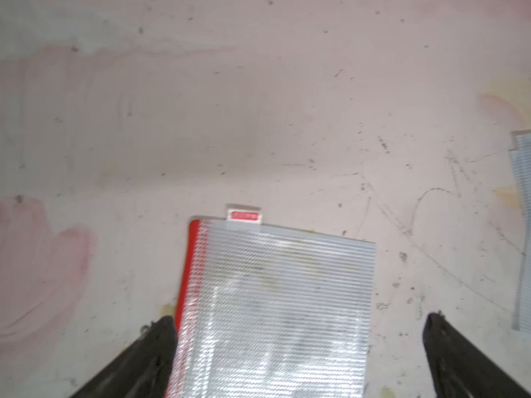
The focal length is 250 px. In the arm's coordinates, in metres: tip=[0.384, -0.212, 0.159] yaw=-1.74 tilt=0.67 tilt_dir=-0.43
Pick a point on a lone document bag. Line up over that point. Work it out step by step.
Lone document bag: pixel (276, 299)
Where the gripper would land: (270, 275)
Error right in the picture ≈ 0.005 m
Error up in the picture ≈ -0.019 m
Picture right, in the arm's axes = (cos(yaw), sin(yaw)) = (cos(-1.74), sin(-1.74)) = (-0.168, -0.986)
Picture up, in the arm's axes = (-sin(yaw), cos(yaw)) = (0.986, -0.168)
Move = error right × picture right + error up × picture up = 0.005 × (-0.168, -0.986) + (-0.019) × (0.986, -0.168) = (-0.020, -0.002) m
New position = tip + move = (0.384, -0.212) + (-0.020, -0.002) = (0.364, -0.214) m
Distance to move = √((-0.020)² + (-0.002)²) = 0.02010 m
Lined up before moving (within 0.02 m)? 0.02010 ≥ 0.02, so no
